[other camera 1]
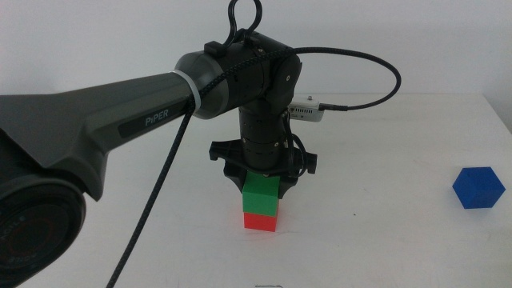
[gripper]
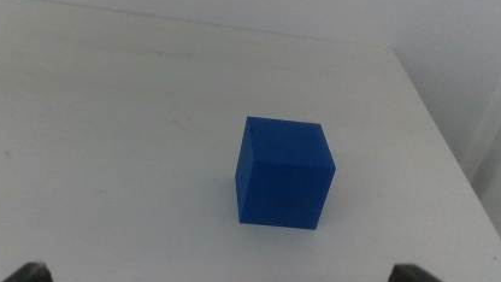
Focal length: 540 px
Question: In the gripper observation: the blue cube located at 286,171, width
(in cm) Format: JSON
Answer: {"result_cm": 6.4}

